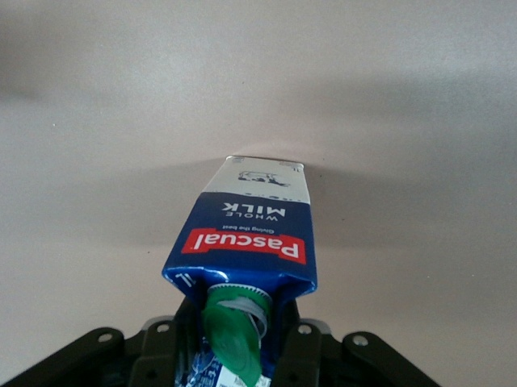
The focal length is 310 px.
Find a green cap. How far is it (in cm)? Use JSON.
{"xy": [234, 335], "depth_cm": 12.3}
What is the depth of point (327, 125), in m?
0.29
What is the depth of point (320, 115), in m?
0.29
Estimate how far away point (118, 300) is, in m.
0.38
